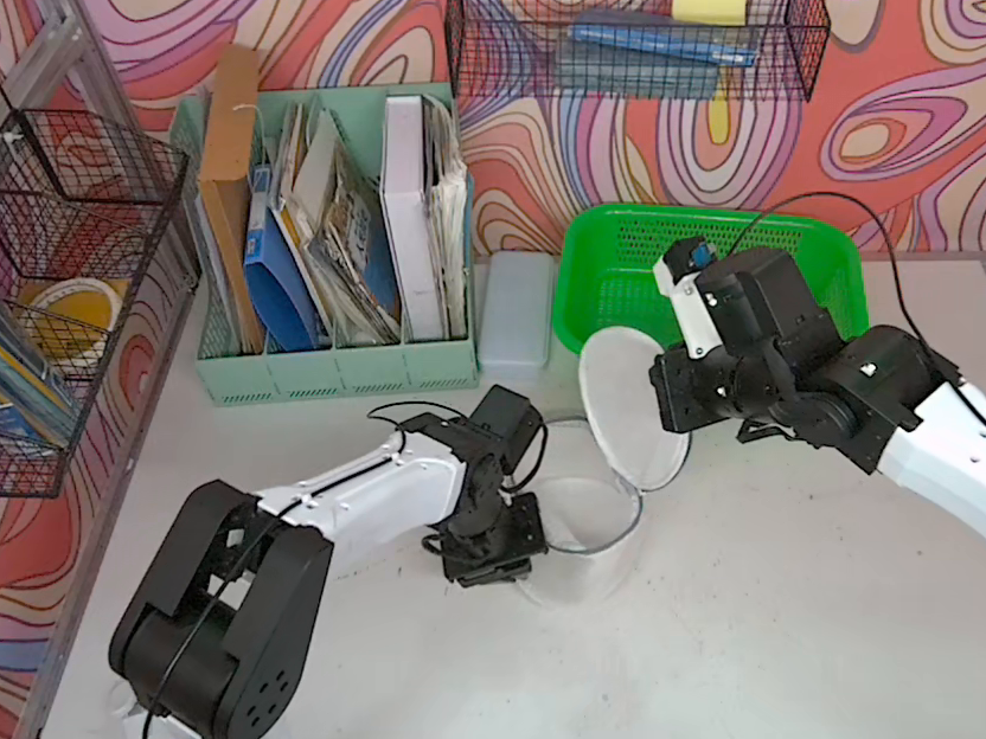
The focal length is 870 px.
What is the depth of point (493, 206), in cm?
119.6
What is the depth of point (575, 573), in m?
0.858
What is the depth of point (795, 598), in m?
0.909
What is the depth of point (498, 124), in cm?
110.7
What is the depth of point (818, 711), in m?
0.849
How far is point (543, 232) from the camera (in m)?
1.238
